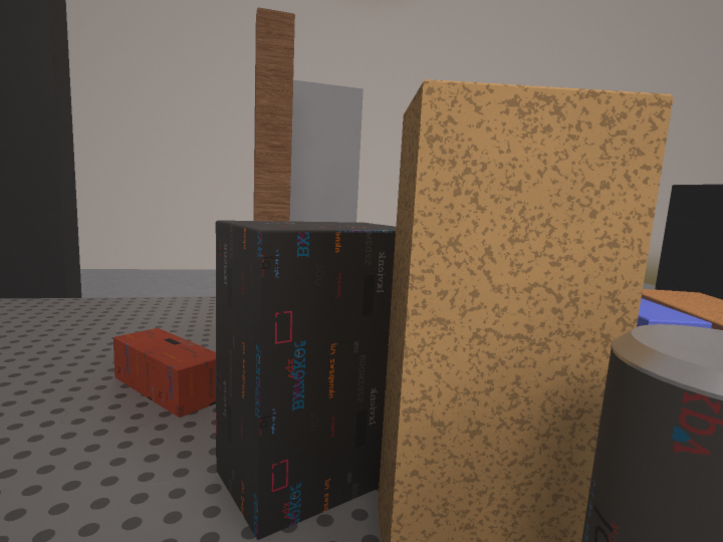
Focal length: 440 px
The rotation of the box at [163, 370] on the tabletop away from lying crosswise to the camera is 37 deg.
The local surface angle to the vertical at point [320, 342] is 0 deg.
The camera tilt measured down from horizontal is 9 deg.
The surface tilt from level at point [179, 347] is 0 deg.
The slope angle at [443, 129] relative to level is 90 deg.
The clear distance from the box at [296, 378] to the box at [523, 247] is 1 cm.
